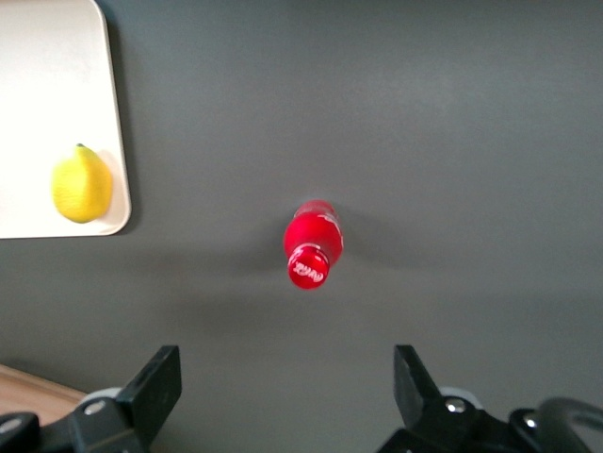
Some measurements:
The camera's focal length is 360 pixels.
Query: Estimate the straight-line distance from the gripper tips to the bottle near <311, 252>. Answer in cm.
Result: Approx. 8.0 centimetres.
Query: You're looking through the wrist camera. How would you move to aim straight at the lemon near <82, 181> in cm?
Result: 22.1 centimetres left, then 7.2 centimetres up.
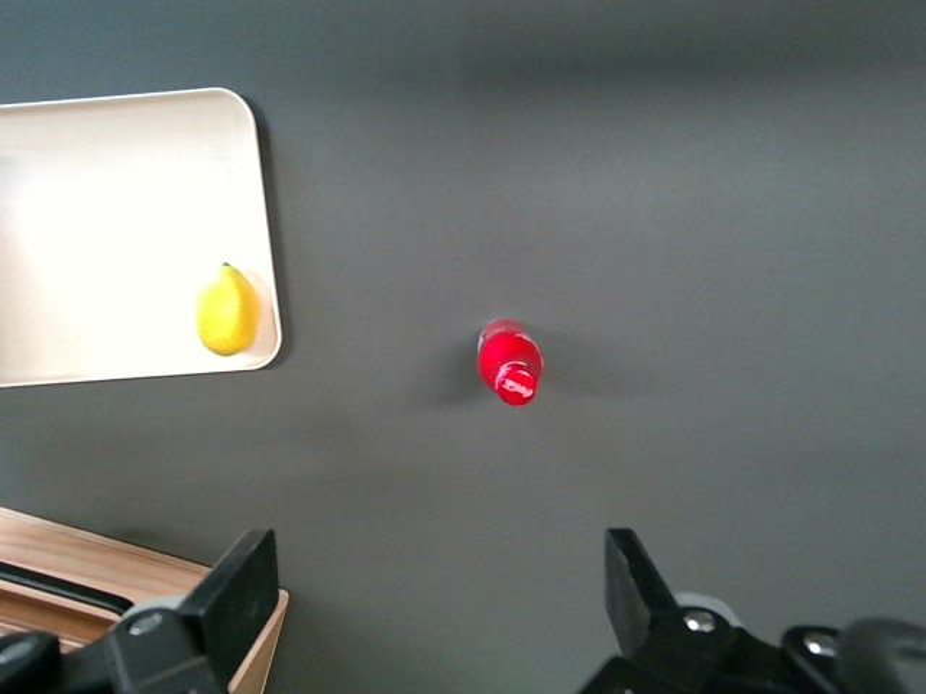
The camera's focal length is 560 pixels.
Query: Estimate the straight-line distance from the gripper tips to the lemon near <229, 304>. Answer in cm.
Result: Approx. 41.5 centimetres.
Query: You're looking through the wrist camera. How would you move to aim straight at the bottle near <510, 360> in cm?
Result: 3.7 centimetres right, then 1.4 centimetres up.
